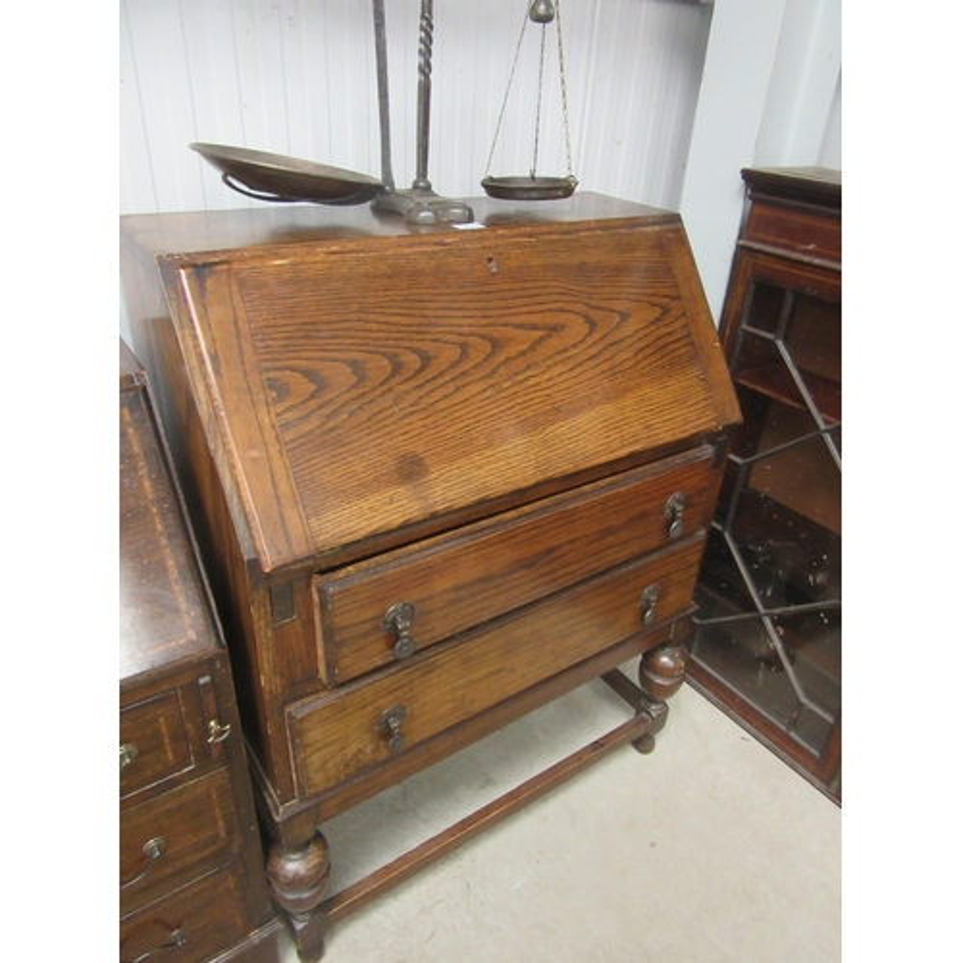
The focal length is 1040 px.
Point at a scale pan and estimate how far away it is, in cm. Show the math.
Position in the image: (287, 178)
Edges: (191, 149), (382, 193)
Size in the image = sqrt((382 - 191)^2 + (193 - 149)^2) = 196 px
True size ≈ 25.4 cm
Depth = focal length * true size / size in the image = 1040 * 25.4 / 196 = 134.8 cm
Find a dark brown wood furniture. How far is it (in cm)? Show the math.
Position in the image: (782, 480)
Edges: (777, 752), (788, 168)
Size in the image = sqrt((788 - 777)^2 + (752 - 168)^2) = 584 px
True size ≈ 112.8 cm
Depth = focal length * true size / size in the image = 1040 * 112.8 / 584 = 200.9 cm
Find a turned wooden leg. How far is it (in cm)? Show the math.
Position in the image: (659, 686)
Edges: (644, 752), (671, 640)
Size in the image = sqrt((671 - 644)^2 + (752 - 640)^2) = 115 px
True size ≈ 21.0 cm
Depth = focal length * true size / size in the image = 1040 * 21.0 / 115 = 189.9 cm
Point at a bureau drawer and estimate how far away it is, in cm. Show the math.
Position in the image: (486, 667)
Edges: (293, 755), (698, 563)
Size in the image = sqrt((698 - 293)^2 + (755 - 563)^2) = 448 px
True size ≈ 65.4 cm
Depth = focal length * true size / size in the image = 1040 * 65.4 / 448 = 151.8 cm
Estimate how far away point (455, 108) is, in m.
1.78
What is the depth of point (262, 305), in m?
1.27
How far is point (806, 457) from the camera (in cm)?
202.2
